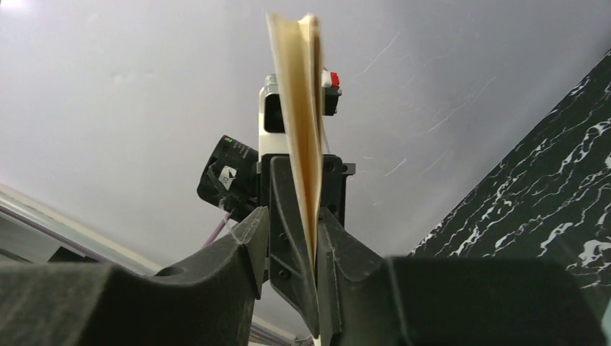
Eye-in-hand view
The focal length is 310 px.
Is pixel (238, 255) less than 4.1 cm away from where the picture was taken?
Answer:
No.
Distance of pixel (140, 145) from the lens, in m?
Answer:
0.668 m.
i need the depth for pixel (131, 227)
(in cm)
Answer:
74.2 cm.
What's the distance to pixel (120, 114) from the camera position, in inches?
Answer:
25.3 in.
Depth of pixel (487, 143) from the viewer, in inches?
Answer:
26.2 in.
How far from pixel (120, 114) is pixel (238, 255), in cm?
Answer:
67.9 cm.
